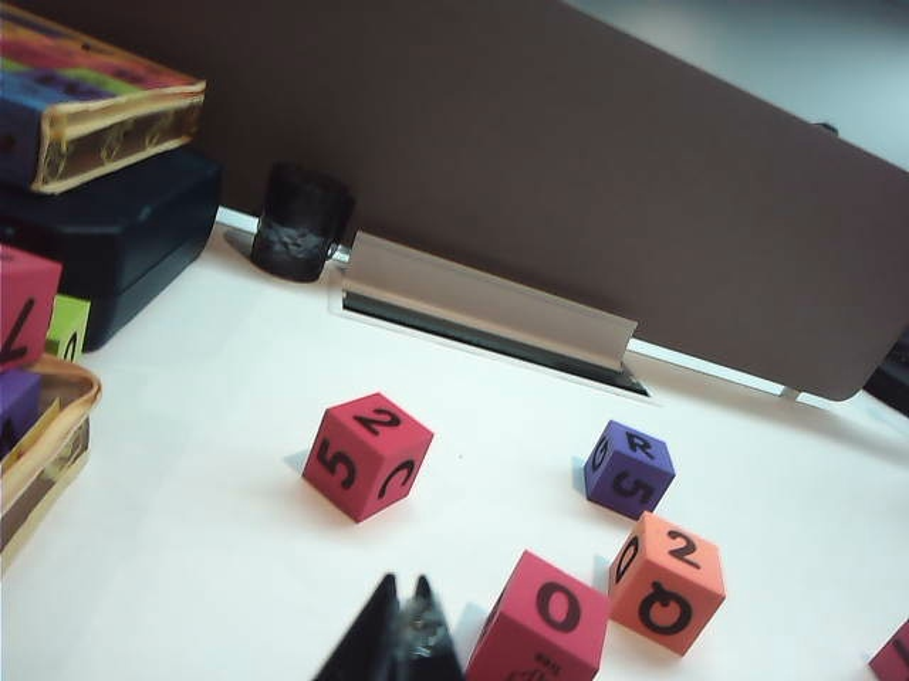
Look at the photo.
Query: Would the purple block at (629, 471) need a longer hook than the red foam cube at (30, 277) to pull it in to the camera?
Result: Yes.
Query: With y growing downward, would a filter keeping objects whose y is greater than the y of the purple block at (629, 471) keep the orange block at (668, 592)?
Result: Yes.
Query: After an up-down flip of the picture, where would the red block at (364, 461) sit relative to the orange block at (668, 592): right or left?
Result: Left.
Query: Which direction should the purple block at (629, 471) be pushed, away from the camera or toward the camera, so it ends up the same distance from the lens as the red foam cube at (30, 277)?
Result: Toward the camera.
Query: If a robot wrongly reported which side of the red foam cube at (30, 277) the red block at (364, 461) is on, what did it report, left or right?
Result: Left.
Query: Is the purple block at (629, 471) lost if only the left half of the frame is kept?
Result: Yes.
